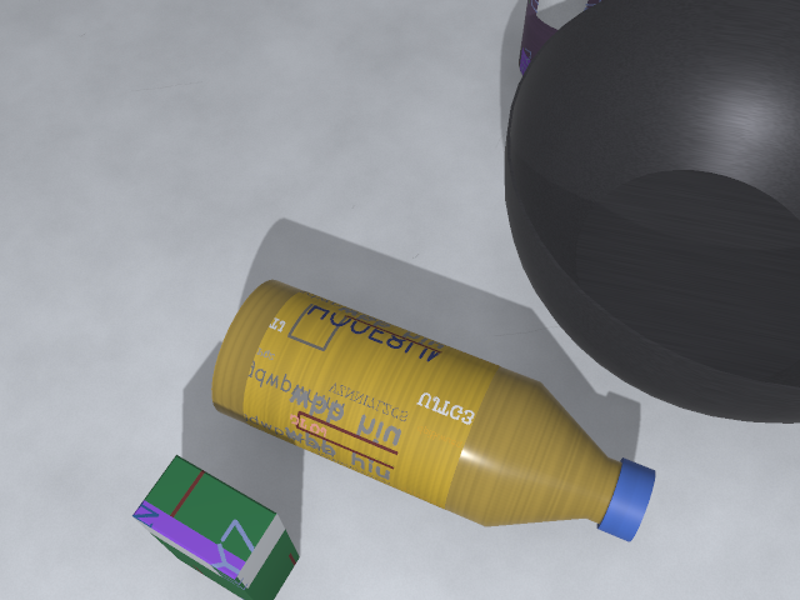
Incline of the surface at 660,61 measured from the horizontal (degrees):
69°
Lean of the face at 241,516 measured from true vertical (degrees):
90°
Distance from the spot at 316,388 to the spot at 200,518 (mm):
66 mm
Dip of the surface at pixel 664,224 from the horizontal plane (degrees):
0°
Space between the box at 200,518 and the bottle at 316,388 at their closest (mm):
32 mm
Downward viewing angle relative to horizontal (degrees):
60°
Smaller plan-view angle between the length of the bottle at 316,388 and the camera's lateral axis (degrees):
24°
